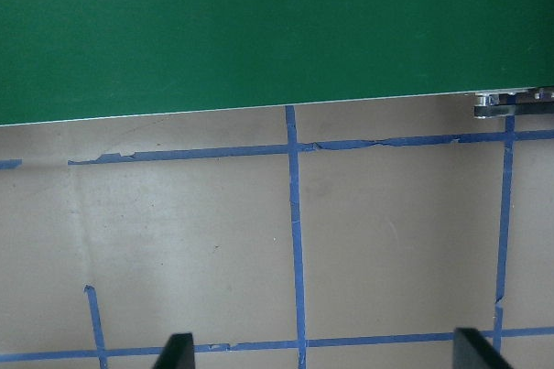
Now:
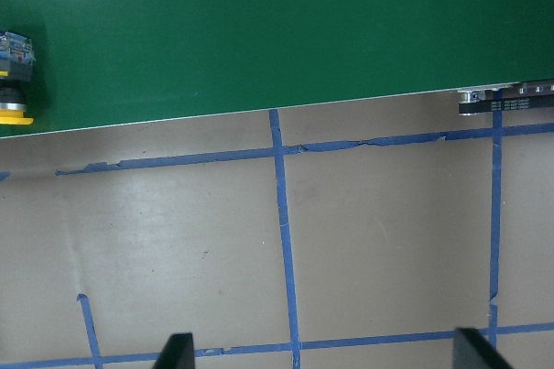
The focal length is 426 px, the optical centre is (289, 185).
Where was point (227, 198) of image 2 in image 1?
[240, 193]
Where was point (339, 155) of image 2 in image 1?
[353, 154]
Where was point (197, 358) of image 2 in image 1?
[203, 354]
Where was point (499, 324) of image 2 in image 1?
[504, 327]
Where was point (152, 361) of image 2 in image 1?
[155, 358]
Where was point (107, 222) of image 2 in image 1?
[118, 213]
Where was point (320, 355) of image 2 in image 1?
[326, 353]
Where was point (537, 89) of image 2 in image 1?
[553, 94]
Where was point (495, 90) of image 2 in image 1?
[512, 94]
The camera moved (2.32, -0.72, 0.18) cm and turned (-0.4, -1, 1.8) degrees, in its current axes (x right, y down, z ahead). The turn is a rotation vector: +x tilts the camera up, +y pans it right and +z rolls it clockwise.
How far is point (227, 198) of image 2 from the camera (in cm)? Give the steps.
Match in image 1: (240, 193)
Lens distortion: small
Corrected for the turn = (240, 193) rotated by (0.4, 1, -1.8) degrees = (248, 191)
Shift in x = 248 − 227 = 21 px
Pixels from centre = 248 − 289 = -41 px
Depth = (focal length × move right − pixels from centre × move ahead) ÷ shift = (426 × 2.32 − (-41) × 0.18) ÷ 21 = (988.32 − (-7.38)) ÷ 21 = 995.7 ÷ 21 = 47.4 cm
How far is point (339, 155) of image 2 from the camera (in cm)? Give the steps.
Match in image 1: (353, 154)
Lens distortion: small
Corrected for the turn = (353, 154) rotated by (0.4, 1, -1.8) degrees = (360, 149)
Shift in x = 360 − 339 = 21 px
Pixels from centre = 360 − 289 = 71 px
Depth = (focal length × move right − pixels from centre × move ahead) ÷ shift = (426 × 2.32 − 71 × 0.18) ÷ 21 = (988.32 − 12.78) ÷ 21 = 975.54 ÷ 21 = 46.5 cm
